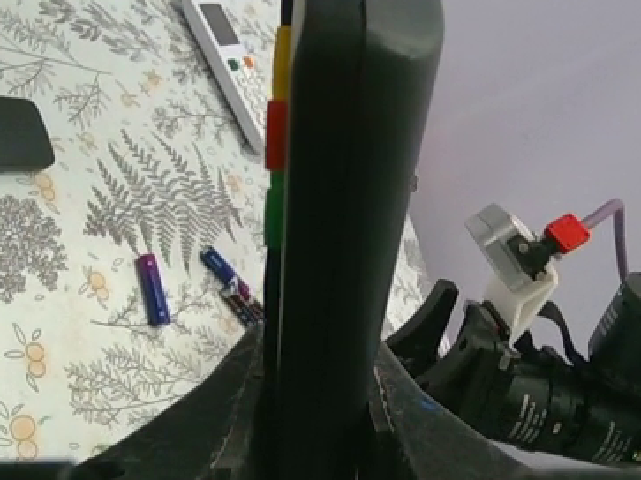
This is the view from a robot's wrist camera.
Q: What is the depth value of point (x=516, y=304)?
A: 38.5 cm
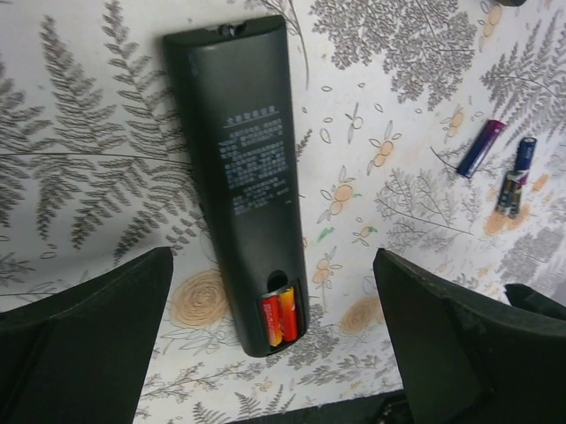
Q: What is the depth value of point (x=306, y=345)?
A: 26.5 cm
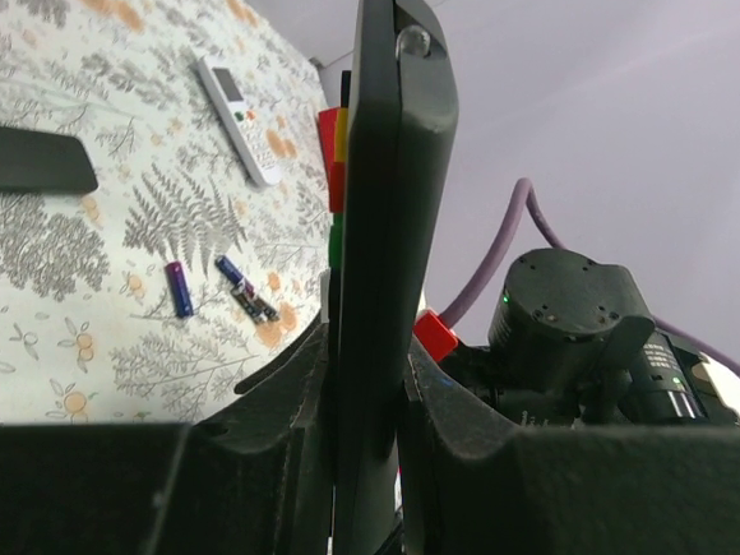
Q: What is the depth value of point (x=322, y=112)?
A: 80.0 cm
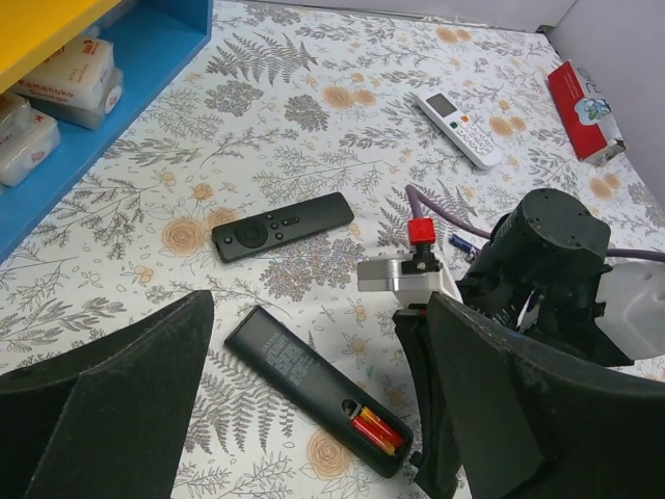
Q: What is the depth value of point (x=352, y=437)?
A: 33.7 cm
